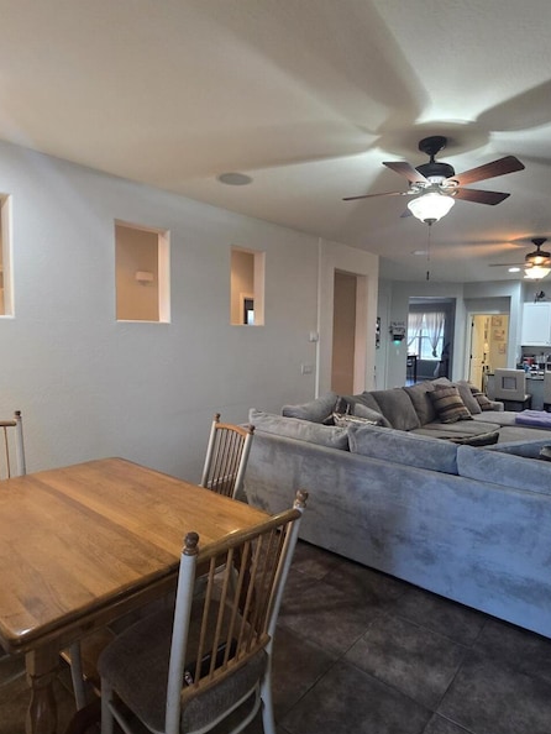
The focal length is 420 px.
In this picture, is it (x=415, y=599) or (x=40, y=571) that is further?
(x=415, y=599)

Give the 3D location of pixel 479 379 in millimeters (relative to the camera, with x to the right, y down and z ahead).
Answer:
(4811, 307, 9798)

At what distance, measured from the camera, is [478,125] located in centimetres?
228

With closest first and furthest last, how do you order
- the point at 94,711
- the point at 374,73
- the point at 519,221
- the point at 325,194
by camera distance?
the point at 94,711
the point at 374,73
the point at 325,194
the point at 519,221

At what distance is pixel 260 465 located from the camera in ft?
10.1

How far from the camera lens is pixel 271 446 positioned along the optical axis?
299 centimetres

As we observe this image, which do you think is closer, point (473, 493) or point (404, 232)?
point (473, 493)

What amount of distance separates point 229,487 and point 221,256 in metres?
2.36

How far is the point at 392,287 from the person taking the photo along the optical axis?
860cm

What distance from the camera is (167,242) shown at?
3.66 metres

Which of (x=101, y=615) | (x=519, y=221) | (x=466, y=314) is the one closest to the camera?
(x=101, y=615)

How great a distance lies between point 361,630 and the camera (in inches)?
81.4

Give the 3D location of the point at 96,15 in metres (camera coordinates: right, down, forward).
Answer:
(-0.66, -1.30, 1.59)

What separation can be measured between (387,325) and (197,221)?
5.51 meters

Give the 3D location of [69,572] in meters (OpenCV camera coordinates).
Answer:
(-0.59, 0.59, 1.24)

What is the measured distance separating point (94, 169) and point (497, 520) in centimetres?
344

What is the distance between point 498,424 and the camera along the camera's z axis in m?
4.61

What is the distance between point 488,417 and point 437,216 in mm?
3230

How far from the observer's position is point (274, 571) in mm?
1258

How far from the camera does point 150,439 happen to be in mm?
3579

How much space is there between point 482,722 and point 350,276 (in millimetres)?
5651

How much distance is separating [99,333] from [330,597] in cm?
240

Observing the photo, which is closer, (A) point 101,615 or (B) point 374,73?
(A) point 101,615
